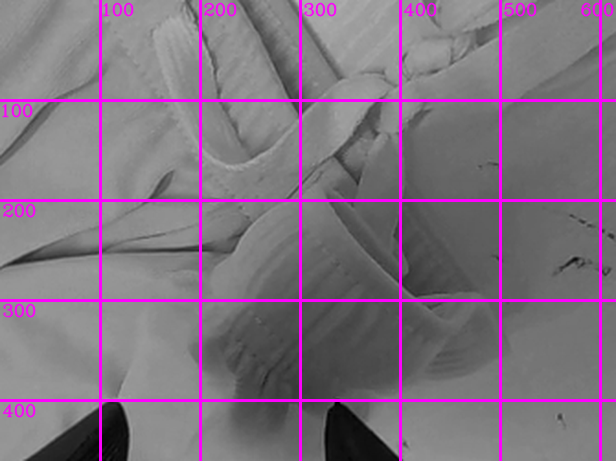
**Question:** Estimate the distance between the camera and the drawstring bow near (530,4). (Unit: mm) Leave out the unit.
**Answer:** 169

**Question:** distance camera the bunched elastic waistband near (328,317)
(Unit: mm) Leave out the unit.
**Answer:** 150

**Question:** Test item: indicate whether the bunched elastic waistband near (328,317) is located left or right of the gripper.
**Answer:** right

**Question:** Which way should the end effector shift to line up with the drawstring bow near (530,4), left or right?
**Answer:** right

